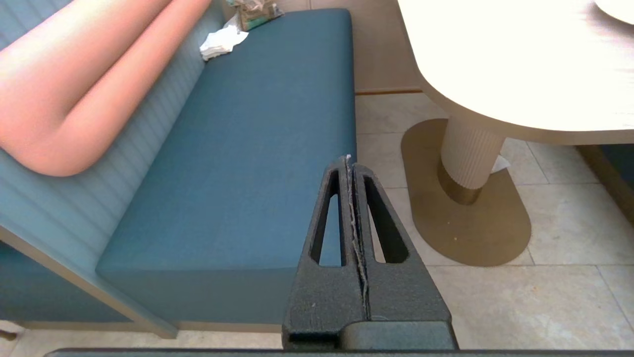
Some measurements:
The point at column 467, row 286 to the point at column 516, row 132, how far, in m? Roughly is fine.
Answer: Looks like 0.75 m.
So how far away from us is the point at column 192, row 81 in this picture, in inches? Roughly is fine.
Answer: Roughly 40 in from the viewpoint.
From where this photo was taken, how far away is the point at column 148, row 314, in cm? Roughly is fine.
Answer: Around 75 cm.
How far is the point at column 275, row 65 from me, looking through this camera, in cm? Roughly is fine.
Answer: Approximately 101 cm.
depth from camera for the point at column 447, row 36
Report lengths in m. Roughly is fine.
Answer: Around 0.50 m.
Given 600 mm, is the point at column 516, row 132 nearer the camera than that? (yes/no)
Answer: Yes
